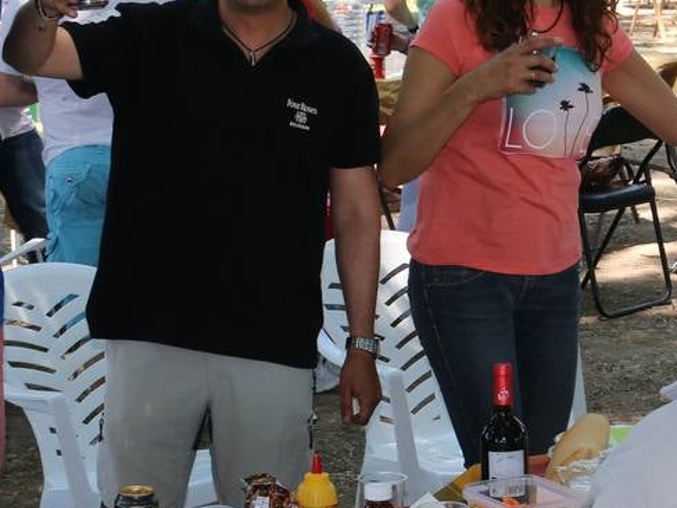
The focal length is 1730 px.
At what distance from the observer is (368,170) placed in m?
3.40

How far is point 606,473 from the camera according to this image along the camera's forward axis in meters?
2.11

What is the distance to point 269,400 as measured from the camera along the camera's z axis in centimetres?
330

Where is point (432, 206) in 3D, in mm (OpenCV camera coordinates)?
(188, -96, 3479)

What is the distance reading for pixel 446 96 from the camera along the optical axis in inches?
131

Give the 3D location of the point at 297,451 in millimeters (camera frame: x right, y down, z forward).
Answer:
(-78, 383, 3382)

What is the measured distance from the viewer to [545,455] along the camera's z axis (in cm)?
341

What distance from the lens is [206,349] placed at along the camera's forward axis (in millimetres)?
3229

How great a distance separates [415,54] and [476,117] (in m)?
0.19

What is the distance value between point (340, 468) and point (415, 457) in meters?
1.19

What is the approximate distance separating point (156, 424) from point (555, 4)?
1.16 metres

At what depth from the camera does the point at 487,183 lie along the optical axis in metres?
3.42

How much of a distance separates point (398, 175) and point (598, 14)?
555 mm

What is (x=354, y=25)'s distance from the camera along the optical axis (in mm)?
10552

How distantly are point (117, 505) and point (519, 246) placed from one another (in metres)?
1.01

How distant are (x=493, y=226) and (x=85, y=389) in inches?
57.9

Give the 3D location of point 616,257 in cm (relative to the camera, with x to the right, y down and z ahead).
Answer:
(135, 2, 837)

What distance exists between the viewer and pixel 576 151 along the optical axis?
3.52 m
